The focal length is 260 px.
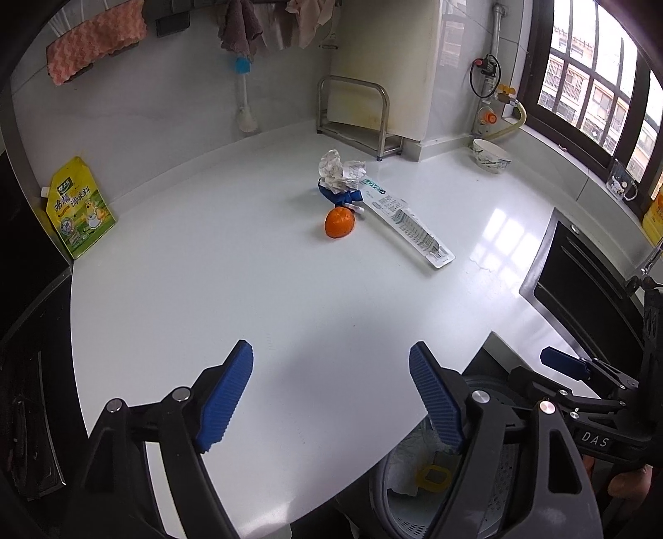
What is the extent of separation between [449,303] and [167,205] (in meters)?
0.500

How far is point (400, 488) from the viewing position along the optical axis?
0.344 meters

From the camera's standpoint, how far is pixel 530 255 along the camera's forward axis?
0.350 metres

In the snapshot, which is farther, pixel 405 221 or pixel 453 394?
pixel 405 221

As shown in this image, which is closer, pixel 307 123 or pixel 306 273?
pixel 306 273

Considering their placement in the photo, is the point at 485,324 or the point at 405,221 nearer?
the point at 485,324

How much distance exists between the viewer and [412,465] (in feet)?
1.167

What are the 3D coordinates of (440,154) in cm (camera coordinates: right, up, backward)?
(28.0, 31.9, -55.8)

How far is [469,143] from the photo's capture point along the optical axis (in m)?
0.622

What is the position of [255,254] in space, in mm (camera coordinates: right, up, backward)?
(-101, 31, -323)

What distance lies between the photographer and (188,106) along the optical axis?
35.5 centimetres

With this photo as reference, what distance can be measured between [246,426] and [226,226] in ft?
0.921

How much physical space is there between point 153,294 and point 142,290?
24 mm

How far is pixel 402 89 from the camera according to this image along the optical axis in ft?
1.200

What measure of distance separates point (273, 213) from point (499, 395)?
44.4 centimetres

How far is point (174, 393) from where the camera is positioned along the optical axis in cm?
6.9

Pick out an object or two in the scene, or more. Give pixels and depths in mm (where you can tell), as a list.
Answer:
- yellow-green seasoning pouch (78, 207)
- blue wrapper (340, 197): 375 mm
- orange peel (339, 222): 331 mm
- long flat package (408, 226): 339 mm
- bowl (490, 155): 482 mm
- white counter (248, 290): 289 mm

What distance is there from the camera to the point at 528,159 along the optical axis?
51.5cm
